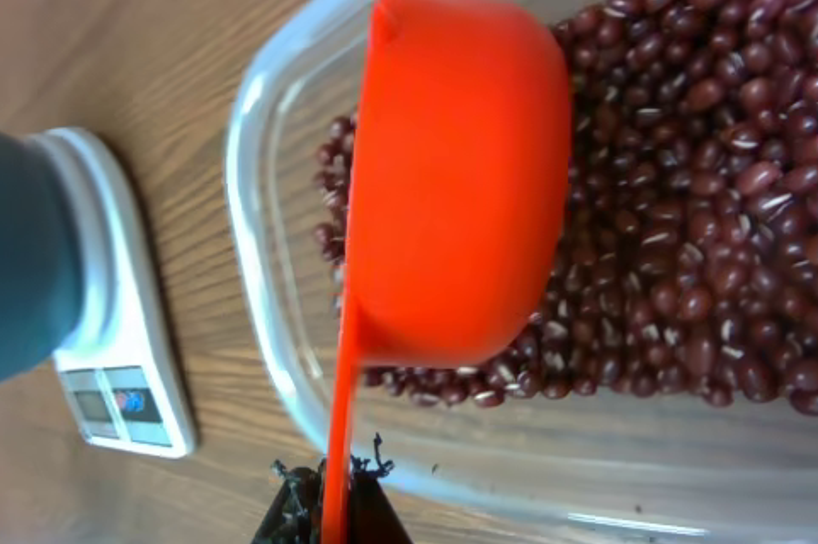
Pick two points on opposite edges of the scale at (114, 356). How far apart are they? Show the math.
Actual size ≈ 21.3 cm
Edges: (58, 130), (138, 453)
Size in pixels = √((138 - 58)² + (453 - 130)²) = 333 px
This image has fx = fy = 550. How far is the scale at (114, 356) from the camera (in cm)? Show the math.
Distance from the camera = focal length · actual size / size in pixels = 550 · 21.3 / 333 = 35.2 cm
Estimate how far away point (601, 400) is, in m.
0.169
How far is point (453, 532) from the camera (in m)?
0.218
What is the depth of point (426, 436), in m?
0.219
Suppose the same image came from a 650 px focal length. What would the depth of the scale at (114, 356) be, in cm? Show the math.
Distance from the camera = focal length · actual size / size in pixels = 650 · 21.3 / 333 = 41.6 cm
